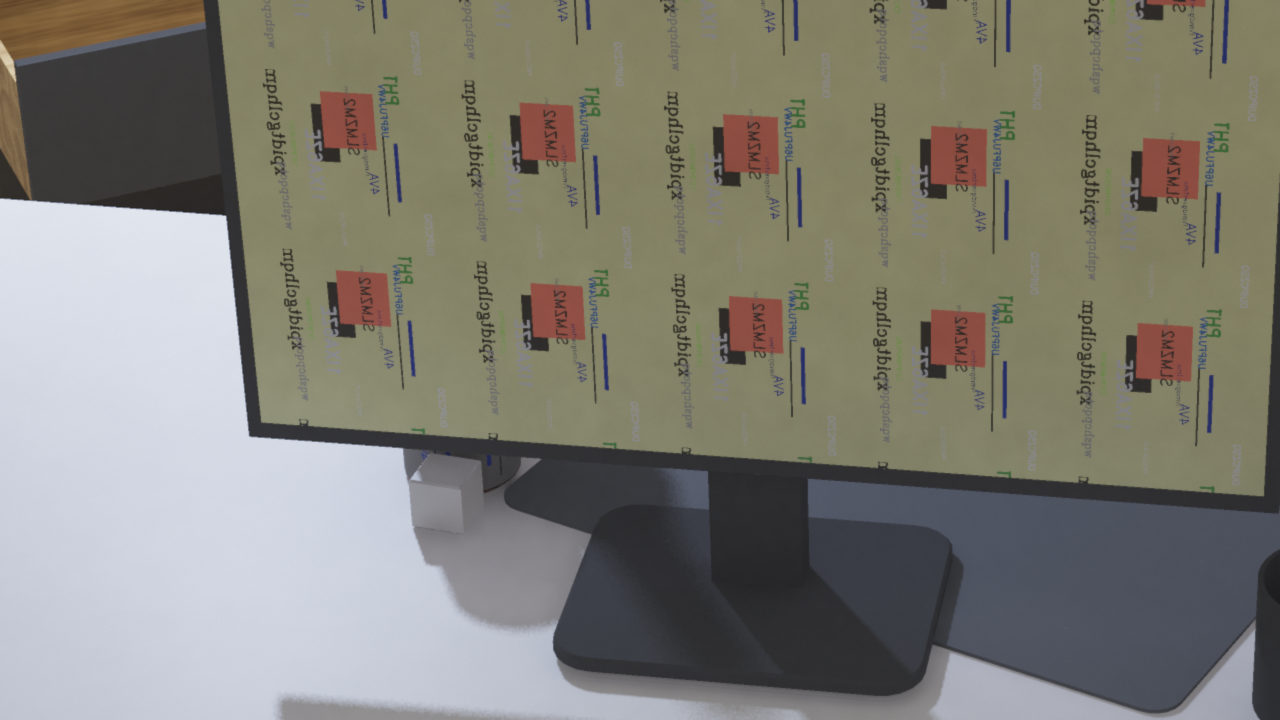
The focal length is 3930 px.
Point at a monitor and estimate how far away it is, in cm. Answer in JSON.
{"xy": [766, 278], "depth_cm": 221.9}
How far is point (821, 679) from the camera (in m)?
2.255
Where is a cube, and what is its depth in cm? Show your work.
Location: (446, 493)
Opposite edges: (409, 487), (483, 499)
Apparent size = sqrt((483 - 409)**2 + (499 - 487)**2) = 75 px
True size ~ 4.8 cm
Depth = focal length * true size / apparent size = 3930 * 4.8 / 75 = 251.5 cm
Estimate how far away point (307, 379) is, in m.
2.317
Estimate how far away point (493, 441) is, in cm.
231.3
